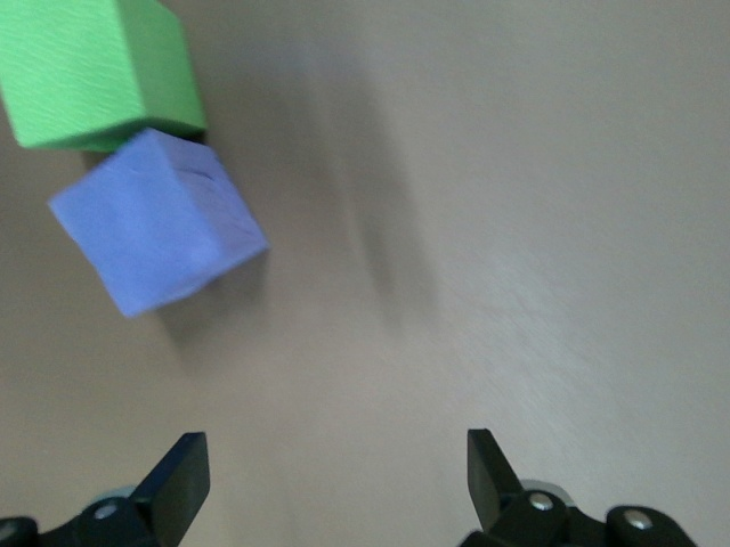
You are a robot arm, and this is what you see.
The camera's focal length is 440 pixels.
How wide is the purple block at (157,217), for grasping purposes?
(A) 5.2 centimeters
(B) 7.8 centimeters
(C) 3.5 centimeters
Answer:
B
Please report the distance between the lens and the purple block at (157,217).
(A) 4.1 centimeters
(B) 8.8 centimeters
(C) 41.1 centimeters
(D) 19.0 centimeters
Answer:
D
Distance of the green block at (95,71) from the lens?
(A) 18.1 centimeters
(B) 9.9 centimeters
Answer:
A
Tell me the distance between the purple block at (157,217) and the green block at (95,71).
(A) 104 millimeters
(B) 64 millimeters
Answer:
B
